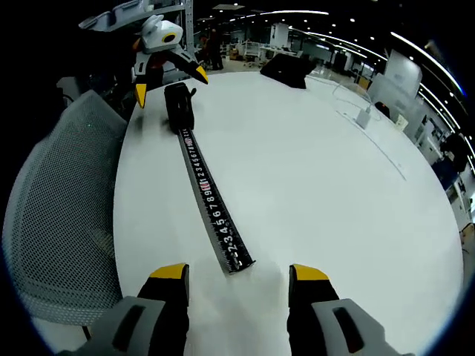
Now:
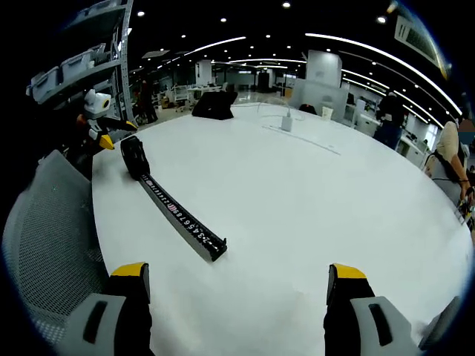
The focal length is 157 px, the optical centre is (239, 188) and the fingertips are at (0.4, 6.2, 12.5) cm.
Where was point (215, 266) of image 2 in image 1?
[231, 280]
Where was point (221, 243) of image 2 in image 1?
[248, 259]
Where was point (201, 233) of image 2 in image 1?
[229, 237]
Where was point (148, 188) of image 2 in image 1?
[185, 148]
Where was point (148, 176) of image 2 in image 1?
[190, 133]
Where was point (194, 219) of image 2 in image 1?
[226, 213]
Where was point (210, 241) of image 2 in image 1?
[236, 252]
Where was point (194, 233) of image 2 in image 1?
[220, 233]
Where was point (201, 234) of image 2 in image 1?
[229, 238]
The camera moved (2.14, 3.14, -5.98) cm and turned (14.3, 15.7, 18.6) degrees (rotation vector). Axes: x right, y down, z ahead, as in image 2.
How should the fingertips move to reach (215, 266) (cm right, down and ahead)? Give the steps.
Same point in image 1: (231, 280)
Lens distortion: significant, but it mostly cancels in the depth
Without the rotation = (231, 280) rotated by (-14.3, -15.7, -18.6) degrees = (226, 351)
Shift in y = 351 − 266 = 85 px
Pixels from centre = 351 − 188 = 163 px
Depth = (focal length × move down − pixels from centre × move ahead) / shift = (157 × 3.14 − 163 × (-5.98)) / 85 = (492.98 − (-974.74)) / 85 = 1467.72 / 85 = 17.3 cm
Right of the camera ≈ -2.8 cm
Down from the camera ≈ 9.5 cm
Offset = (right, down, depth) − fingertips = (-2.8, 9.5, 17.3) − (0.4, 6.2, 12.5) = (-3.2, 3.3, 4.8) cm
Between the fingers? no
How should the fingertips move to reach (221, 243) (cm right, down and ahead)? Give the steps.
Same point in image 1: (248, 259)
Lens distortion: small
Without the rotation = (248, 259) rotated by (-14.3, -15.7, -18.6) degrees = (236, 312)
Shift in y = 312 − 243 = 69 px
Pixels from centre = 312 − 188 = 124 px
Depth = (focal length × move down − pixels from centre × move ahead) / shift = (157 × 3.14 − 124 × (-5.98)) / 69 = (492.98 − (-741.52)) / 69 = 1234.5 / 69 = 17.9 cm
Right of the camera ≈ -2.1 cm
Down from the camera ≈ 6.6 cm
Offset = (right, down, depth) − fingertips = (-2.1, 6.6, 17.9) − (0.4, 6.2, 12.5) = (-2.5, 0.4, 5.4) cm
Between the fingers? no
